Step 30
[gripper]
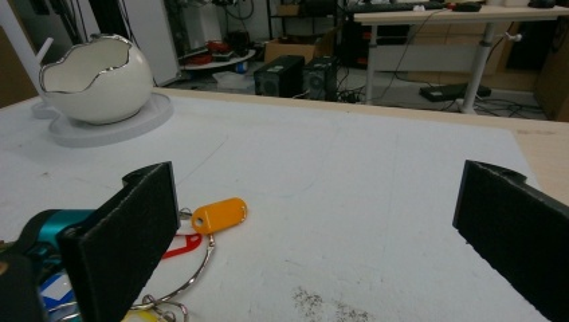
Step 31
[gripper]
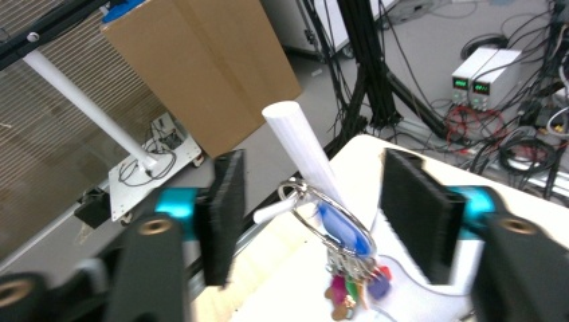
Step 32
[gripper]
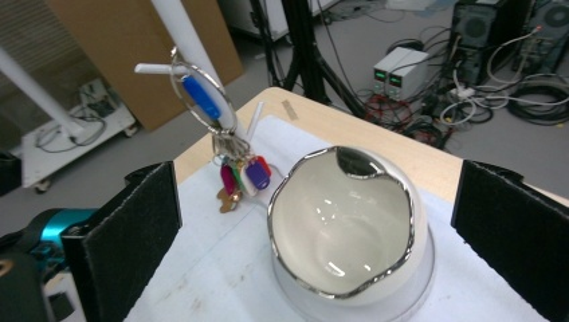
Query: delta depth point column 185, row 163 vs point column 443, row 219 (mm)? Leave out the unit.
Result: 205
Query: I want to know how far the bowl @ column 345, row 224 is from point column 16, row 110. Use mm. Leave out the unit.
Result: 2367
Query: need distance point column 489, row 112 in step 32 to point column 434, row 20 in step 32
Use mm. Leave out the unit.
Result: 919
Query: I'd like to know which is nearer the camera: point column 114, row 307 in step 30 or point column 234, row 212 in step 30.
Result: point column 114, row 307 in step 30
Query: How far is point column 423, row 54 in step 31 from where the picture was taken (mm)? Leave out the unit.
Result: 1668
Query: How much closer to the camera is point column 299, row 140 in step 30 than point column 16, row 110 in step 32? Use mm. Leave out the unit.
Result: 1482
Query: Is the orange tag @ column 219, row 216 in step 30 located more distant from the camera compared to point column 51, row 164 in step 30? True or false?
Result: False.
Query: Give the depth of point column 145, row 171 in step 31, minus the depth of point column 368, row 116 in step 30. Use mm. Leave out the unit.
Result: 1489
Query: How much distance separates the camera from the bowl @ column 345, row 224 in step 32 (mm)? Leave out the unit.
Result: 305
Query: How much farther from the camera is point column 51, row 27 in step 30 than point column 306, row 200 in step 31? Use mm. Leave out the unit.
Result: 1585
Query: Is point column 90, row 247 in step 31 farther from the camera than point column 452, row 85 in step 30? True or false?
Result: False.
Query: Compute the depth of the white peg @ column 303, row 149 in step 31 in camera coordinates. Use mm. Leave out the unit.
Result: 168
